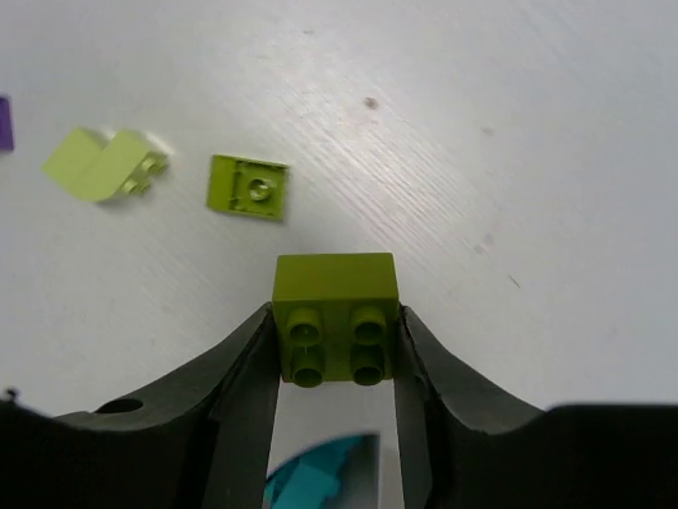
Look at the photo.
- how far away is point (60, 364) from the camera in this shot
[cm]
- about 32.4 centimeters
- I'd like the distance from the camera to point (379, 359). [cm]
- about 13.2 centimeters
- For this image, determine the depth of point (97, 245). [cm]
- about 31.5 centimeters
- What's the straight distance from point (141, 277) over to point (30, 119) (cm)?
- about 11.4 centimeters
